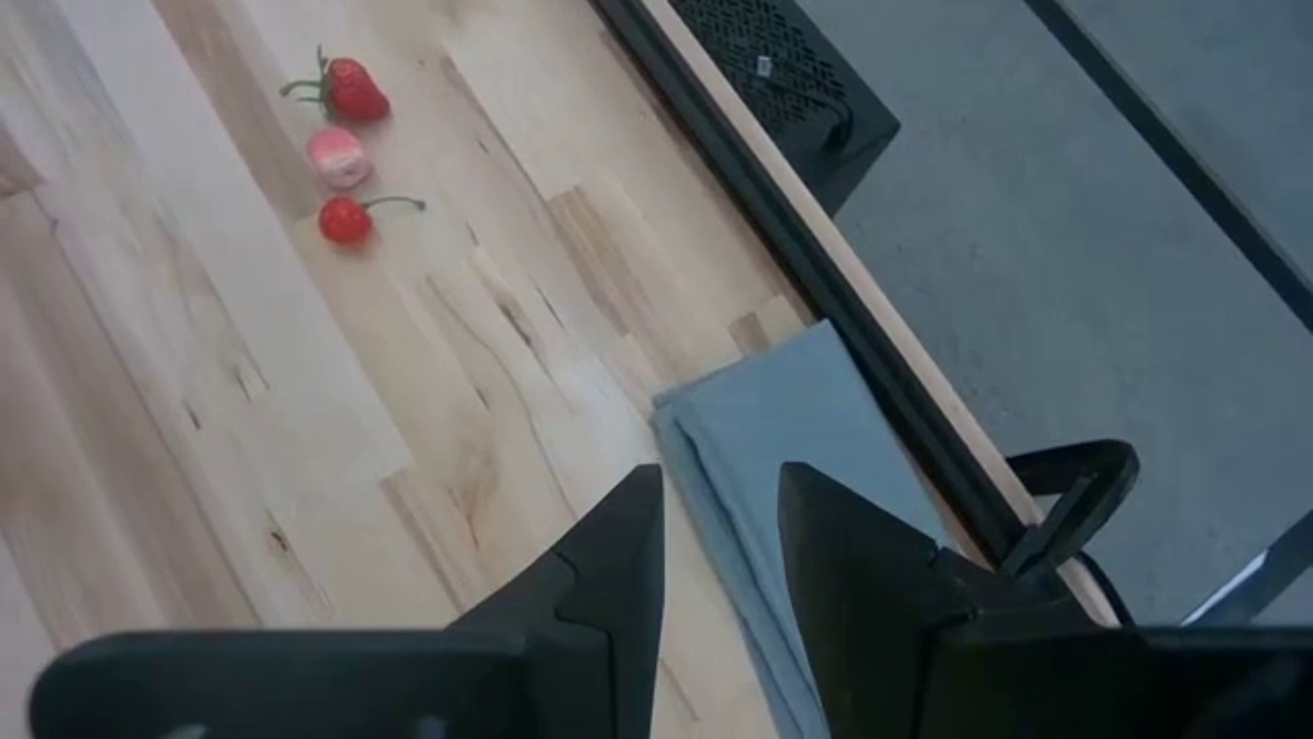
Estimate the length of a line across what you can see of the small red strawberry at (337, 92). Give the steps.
Physical span ~ 3.1 cm
Edges: (329, 113), (352, 60)
Apparent span = sqrt((352 - 329)**2 + (113 - 60)**2) = 58 px
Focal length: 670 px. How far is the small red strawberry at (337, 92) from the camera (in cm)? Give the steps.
Distance = focal length * physical span / apparent span = 670 * 3.1 / 58 = 35.8 cm
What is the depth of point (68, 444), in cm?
32.1
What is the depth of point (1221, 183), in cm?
152.7
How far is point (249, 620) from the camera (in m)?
0.312
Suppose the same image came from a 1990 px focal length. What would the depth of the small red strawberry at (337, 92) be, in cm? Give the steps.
Distance = focal length * physical span / apparent span = 1990 * 3.1 / 58 = 106.4 cm
